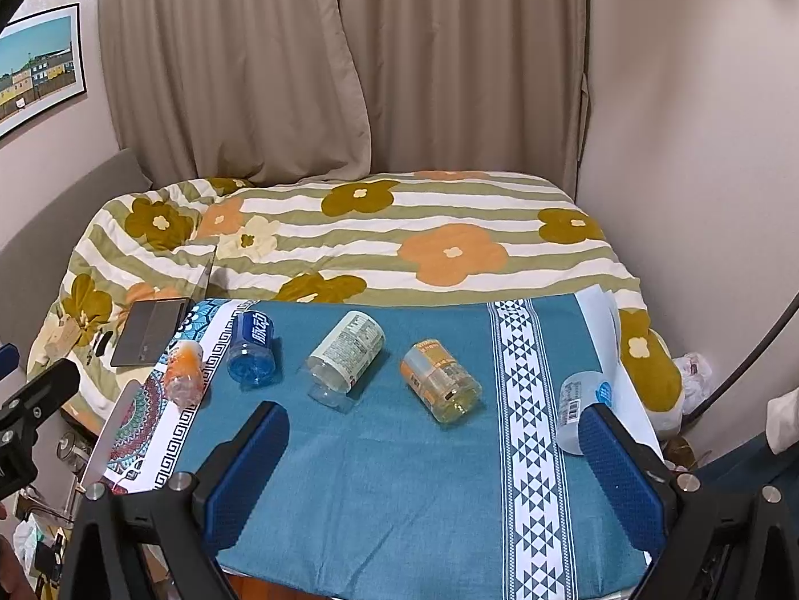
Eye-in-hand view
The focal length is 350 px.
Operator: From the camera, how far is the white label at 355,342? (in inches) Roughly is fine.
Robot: 16
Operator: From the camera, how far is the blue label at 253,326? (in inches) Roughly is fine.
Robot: 17
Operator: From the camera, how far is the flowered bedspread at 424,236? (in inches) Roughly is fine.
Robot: 40
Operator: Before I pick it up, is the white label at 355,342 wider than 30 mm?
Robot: Yes.
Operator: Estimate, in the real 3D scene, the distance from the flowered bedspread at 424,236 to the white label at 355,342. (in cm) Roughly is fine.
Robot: 66
